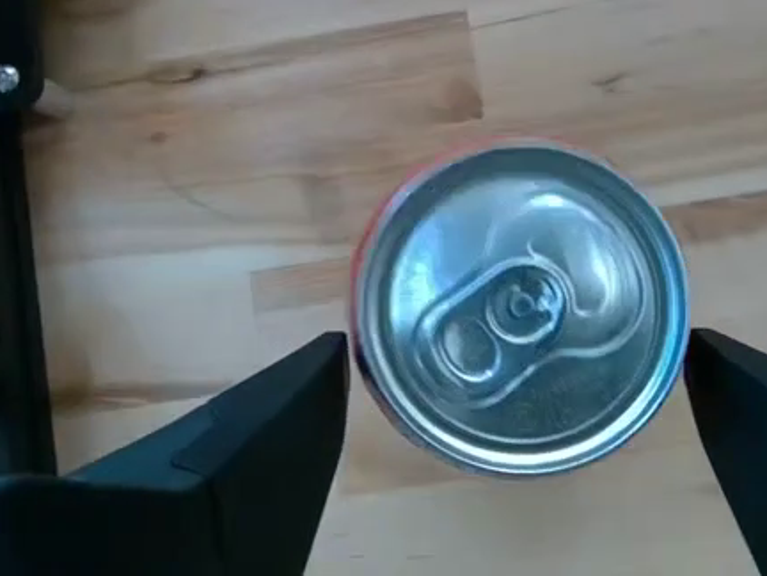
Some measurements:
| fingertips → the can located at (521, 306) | 1.2 cm |
